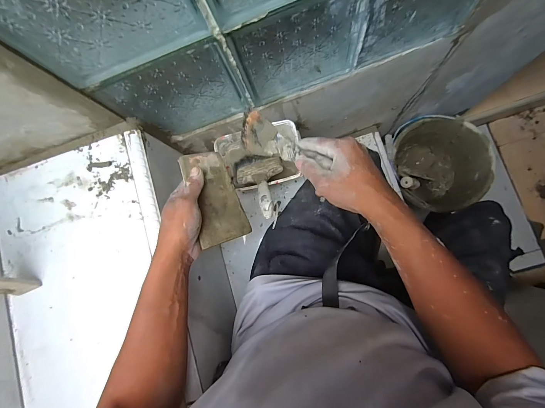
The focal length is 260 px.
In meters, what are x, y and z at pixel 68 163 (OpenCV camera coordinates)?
(-0.319, -0.064, 0.412)

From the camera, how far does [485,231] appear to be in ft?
1.64

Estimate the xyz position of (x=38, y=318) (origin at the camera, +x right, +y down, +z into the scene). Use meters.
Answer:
(-0.354, 0.173, 0.397)

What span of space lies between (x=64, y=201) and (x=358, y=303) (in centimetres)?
47.0

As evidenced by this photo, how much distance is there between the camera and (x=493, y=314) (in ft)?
0.90

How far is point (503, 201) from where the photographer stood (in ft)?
3.76

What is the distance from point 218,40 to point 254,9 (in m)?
0.06

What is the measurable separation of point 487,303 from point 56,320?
22.25 inches

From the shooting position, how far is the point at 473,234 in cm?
50.0

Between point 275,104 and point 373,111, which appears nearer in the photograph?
point 275,104

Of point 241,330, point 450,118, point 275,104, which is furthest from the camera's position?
point 450,118

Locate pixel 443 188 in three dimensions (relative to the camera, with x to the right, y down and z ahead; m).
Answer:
(0.606, -0.054, 0.930)

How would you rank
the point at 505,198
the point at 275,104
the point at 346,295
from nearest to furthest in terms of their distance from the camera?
the point at 346,295 → the point at 275,104 → the point at 505,198

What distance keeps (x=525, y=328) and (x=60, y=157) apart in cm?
107.0

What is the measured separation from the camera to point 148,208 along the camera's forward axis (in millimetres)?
389

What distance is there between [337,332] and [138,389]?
0.24 m

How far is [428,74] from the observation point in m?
0.58

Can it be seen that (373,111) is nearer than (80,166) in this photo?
No

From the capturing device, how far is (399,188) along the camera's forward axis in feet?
2.54

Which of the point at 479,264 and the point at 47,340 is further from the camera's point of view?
the point at 479,264

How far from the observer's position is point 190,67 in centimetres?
35.5

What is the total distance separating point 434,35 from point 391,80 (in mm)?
125

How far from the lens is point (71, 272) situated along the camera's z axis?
0.40 meters
